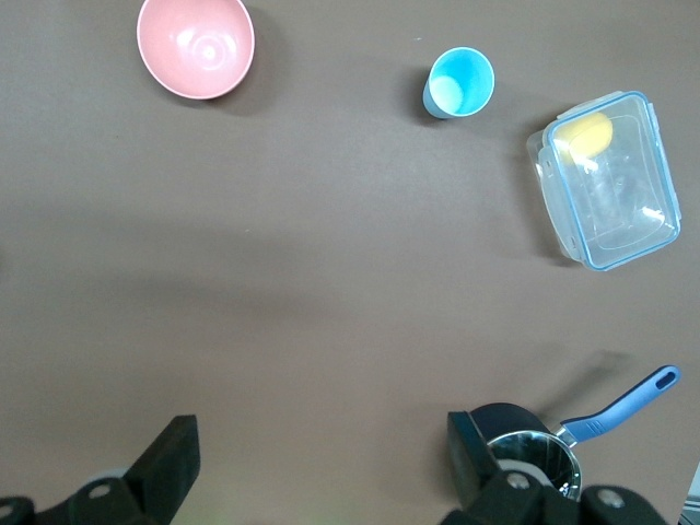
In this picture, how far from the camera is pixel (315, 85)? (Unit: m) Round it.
0.55 m
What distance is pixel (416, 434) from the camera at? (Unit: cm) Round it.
65 cm
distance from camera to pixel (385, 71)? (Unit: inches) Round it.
22 in
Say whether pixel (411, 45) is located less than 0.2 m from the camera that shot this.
No
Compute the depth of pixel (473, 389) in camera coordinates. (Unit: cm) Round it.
64 cm
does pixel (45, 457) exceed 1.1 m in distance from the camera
No
